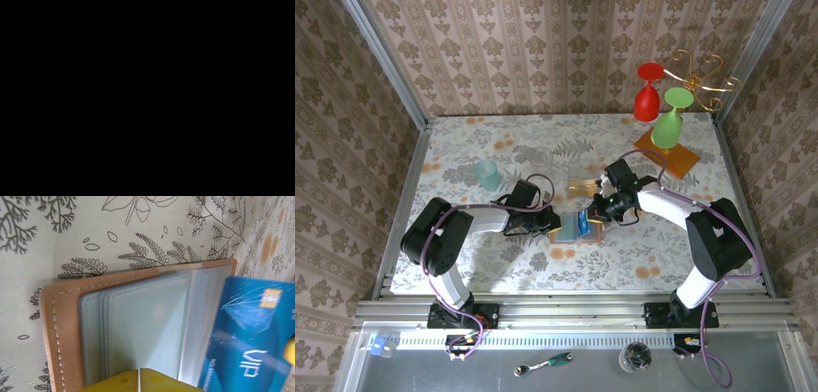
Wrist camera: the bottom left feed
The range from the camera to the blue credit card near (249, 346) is 12.5 centimetres.
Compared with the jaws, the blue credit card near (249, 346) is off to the right.
